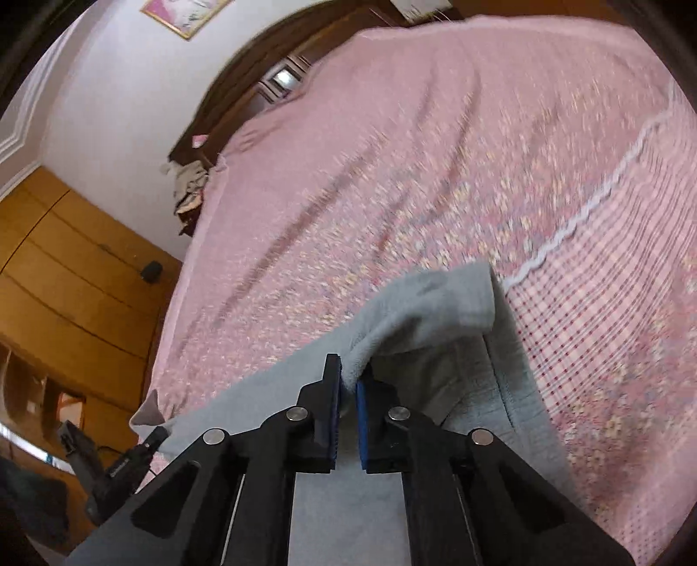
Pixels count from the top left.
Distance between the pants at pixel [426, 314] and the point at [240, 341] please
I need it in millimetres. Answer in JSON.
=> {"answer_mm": 286}
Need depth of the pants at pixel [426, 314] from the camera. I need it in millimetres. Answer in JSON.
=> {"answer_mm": 116}
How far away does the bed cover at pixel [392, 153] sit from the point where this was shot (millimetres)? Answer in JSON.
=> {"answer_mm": 284}
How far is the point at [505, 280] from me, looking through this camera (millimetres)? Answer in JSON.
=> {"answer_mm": 154}
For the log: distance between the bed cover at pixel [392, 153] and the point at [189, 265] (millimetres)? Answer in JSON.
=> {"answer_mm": 873}
